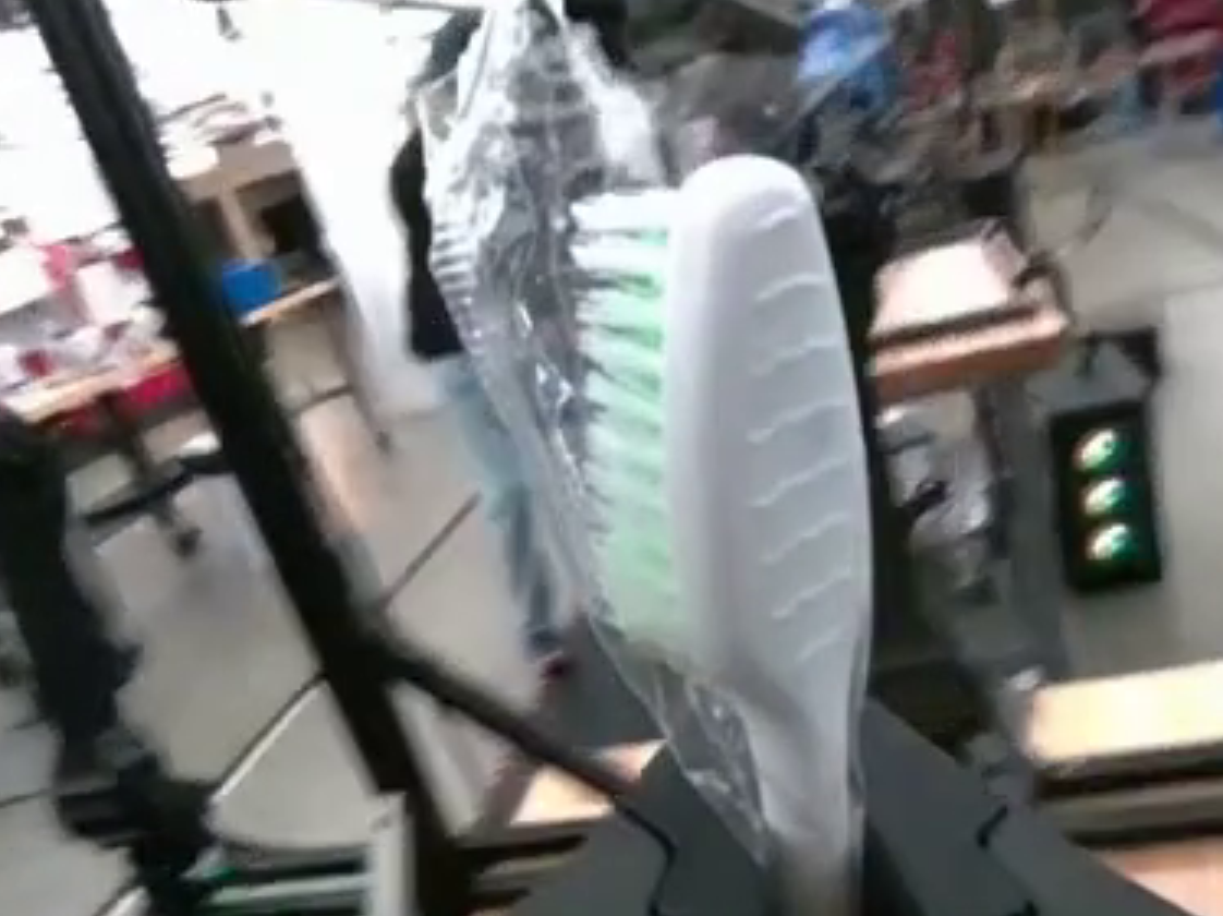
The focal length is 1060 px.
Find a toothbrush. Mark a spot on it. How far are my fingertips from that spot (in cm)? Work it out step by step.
Where the fingertips would meet: pixel (791, 721), depth ≈ 10.9 cm
Toothbrush: pixel (727, 466), depth ≈ 7.3 cm
Ahead = object depth - fingertip depth = 7.3 - 10.9 = -3.6 cm
Right of the fingertips ≈ -0.8 cm
Down from the fingertips ≈ -2.4 cm
Total distance = √(ahead² + right² + down²) = √((-3.6)² + (-0.8)² + (-2.4)²) = 4.4 cm
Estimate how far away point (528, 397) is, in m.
0.089
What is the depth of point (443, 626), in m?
3.440
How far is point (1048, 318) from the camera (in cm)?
183.2
